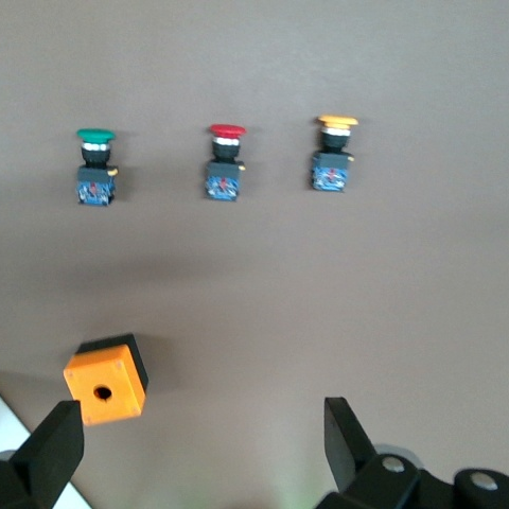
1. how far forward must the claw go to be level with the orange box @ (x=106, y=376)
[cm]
It's 29.7 centimetres.
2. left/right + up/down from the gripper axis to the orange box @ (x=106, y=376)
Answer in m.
You'd move 0.129 metres left and 0.114 metres down.
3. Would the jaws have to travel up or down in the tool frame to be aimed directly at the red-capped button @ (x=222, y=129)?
Move the gripper up.
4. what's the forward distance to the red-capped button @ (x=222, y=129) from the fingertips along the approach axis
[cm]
27.8 centimetres forward.
